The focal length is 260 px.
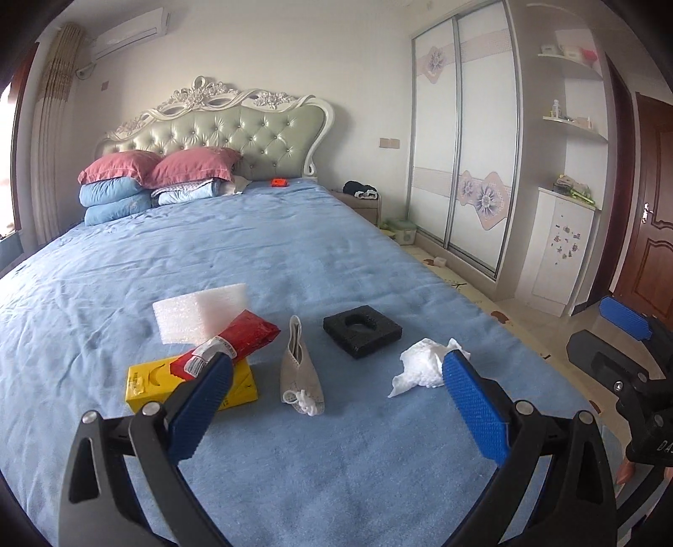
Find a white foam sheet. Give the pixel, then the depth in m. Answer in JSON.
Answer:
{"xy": [199, 311], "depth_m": 0.205}

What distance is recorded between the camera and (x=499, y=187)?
1242 millimetres

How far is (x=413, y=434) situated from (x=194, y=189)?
1607 millimetres

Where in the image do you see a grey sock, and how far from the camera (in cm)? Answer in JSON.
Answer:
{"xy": [299, 374], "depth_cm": 20.4}

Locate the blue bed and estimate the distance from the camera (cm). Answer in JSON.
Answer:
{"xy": [295, 253], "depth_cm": 54.0}

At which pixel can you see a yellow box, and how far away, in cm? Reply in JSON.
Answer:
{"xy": [144, 382], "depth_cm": 16.0}

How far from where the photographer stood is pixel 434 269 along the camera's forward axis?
171.2 cm

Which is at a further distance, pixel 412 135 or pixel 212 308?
pixel 412 135

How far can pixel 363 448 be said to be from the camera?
6.52 inches

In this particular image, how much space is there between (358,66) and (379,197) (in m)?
1.205

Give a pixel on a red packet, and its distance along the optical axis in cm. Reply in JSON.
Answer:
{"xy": [235, 340], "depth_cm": 19.7}

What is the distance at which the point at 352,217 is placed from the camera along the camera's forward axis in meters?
0.839

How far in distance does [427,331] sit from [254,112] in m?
1.962

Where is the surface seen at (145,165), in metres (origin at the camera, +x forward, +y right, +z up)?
(1.173, -1.216, 0.732)

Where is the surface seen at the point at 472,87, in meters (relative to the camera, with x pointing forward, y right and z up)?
(1.185, 0.892, 1.296)

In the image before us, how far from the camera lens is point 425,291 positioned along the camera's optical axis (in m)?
0.412

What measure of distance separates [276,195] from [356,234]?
728 mm

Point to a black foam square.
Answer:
(361, 330)

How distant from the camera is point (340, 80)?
165.1 cm

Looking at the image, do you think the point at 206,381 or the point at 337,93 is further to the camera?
the point at 337,93

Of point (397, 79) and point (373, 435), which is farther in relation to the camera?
point (397, 79)

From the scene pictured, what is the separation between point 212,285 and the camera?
40.9 centimetres

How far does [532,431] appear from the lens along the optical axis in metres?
0.051
